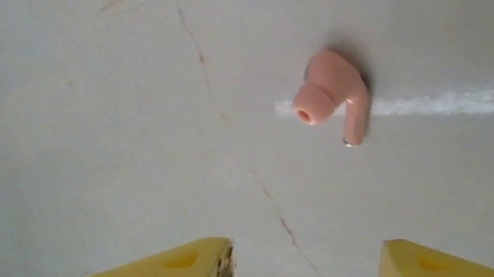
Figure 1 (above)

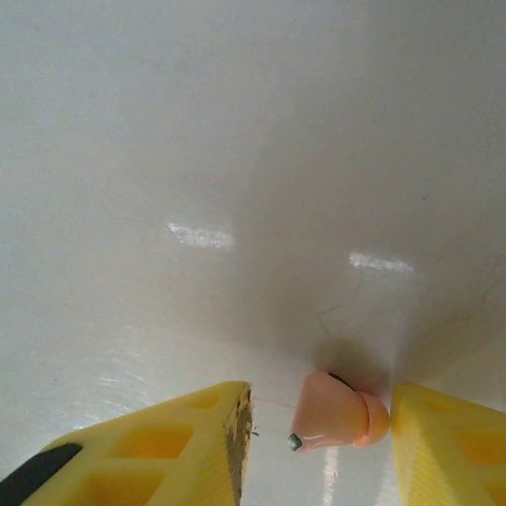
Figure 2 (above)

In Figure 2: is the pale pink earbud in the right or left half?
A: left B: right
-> B
